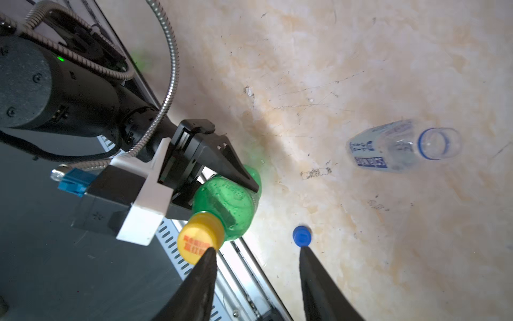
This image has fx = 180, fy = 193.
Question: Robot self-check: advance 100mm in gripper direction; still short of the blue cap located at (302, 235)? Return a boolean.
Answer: True

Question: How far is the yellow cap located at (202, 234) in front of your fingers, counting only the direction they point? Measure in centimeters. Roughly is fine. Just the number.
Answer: 3

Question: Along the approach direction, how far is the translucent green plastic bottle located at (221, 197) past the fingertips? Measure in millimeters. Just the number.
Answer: 74

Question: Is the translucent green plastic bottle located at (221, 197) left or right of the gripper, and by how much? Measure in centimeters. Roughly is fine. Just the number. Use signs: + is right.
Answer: -4

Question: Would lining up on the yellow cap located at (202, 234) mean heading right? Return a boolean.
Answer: False

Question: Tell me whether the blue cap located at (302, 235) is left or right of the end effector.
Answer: right

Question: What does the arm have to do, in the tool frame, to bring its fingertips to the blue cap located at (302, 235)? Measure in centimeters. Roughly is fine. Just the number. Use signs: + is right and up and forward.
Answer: (8, -17, 17)

